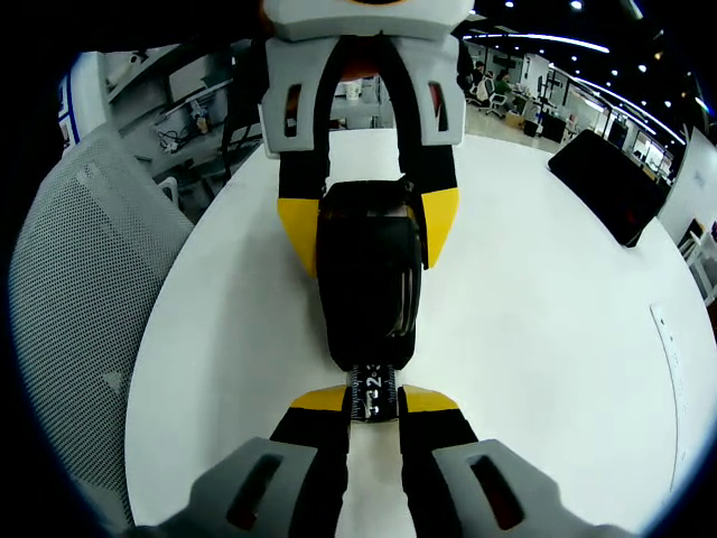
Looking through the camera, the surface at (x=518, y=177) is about 290mm away.
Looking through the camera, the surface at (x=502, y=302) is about 159mm away.
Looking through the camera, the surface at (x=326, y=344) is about 145mm away.
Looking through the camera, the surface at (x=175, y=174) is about 1166mm away.
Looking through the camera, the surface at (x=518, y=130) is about 3106mm away.
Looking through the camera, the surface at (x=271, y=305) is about 163mm away.
